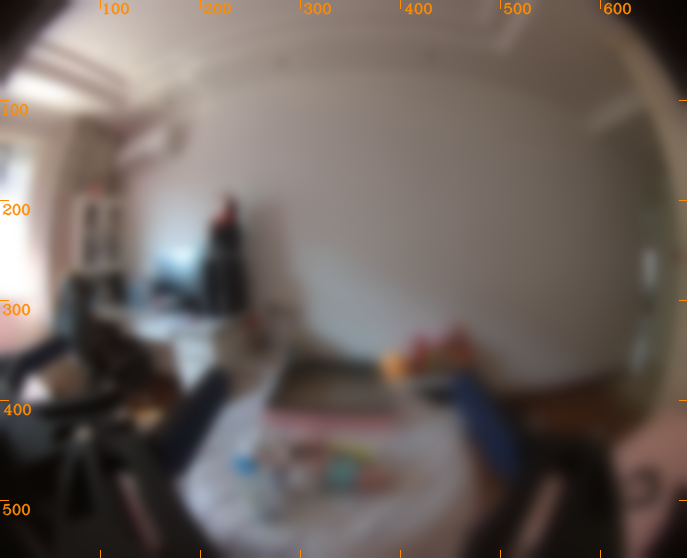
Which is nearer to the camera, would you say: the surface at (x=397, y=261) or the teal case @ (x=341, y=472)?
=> the teal case @ (x=341, y=472)
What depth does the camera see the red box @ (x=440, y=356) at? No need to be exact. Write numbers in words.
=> one hundred forty-nine centimetres
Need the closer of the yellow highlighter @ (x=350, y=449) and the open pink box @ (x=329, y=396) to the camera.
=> the yellow highlighter
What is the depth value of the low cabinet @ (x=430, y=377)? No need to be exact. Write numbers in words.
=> one hundred forty-three centimetres
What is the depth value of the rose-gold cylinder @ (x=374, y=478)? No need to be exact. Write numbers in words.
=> thirty-three centimetres
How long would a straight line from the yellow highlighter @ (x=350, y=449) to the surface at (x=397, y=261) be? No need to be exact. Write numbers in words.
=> one hundred thirty-eight centimetres
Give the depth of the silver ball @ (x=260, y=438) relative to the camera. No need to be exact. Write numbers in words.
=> forty-four centimetres
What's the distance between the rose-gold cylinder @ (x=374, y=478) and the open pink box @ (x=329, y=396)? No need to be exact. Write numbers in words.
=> thirty-four centimetres
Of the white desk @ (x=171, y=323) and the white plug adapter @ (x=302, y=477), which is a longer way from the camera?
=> the white desk
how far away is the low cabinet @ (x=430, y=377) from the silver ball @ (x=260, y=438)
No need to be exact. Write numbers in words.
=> one hundred twenty-two centimetres
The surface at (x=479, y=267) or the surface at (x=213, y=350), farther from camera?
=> the surface at (x=479, y=267)
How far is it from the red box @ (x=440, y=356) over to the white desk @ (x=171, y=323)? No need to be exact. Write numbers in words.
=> one hundred sixty-four centimetres
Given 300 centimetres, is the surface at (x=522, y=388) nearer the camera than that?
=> yes
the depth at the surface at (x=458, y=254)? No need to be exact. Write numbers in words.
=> one hundred sixty-two centimetres
